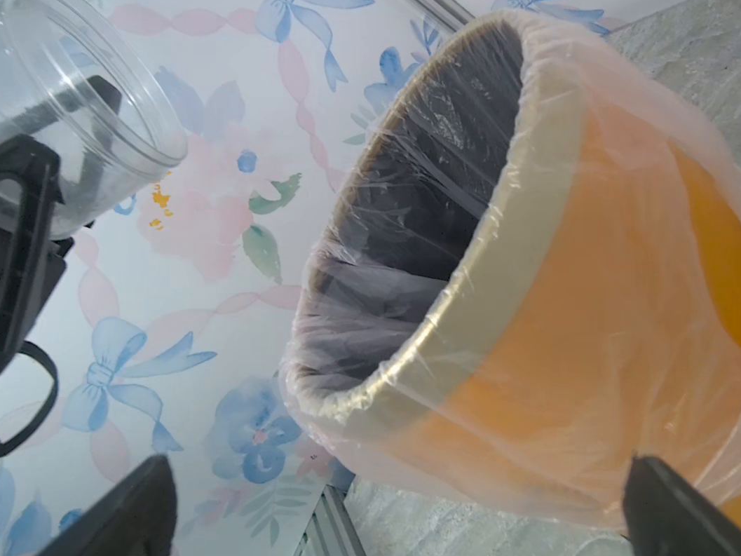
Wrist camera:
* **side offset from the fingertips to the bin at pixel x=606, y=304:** 7 cm right
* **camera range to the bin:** 18 cm
